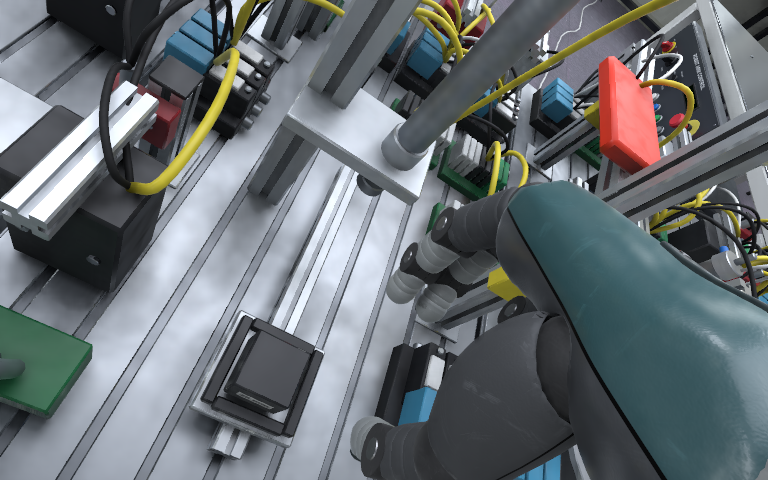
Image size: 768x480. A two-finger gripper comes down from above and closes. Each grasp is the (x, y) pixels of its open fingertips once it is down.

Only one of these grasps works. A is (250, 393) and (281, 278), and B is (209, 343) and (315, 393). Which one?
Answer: B

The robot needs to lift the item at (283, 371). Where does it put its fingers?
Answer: [[193, 359], [315, 410]]

